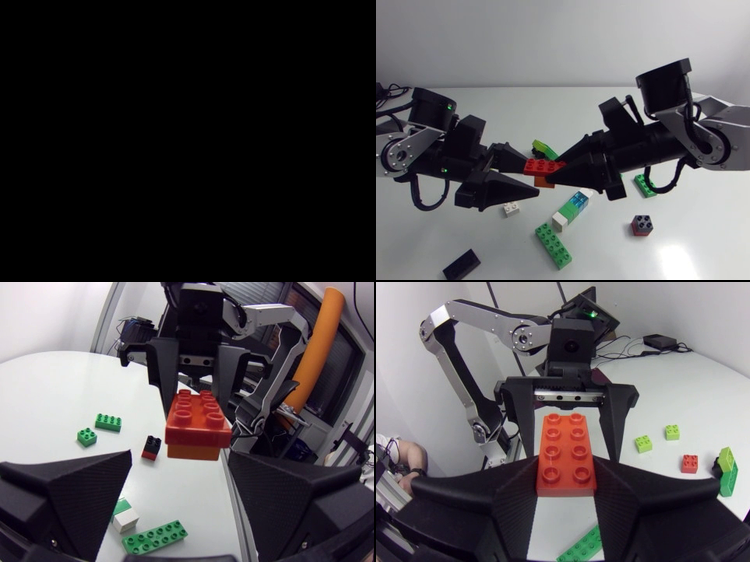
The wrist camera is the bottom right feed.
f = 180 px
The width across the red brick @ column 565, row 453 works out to 0.03 meters.
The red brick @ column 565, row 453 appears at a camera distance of 0.10 meters.
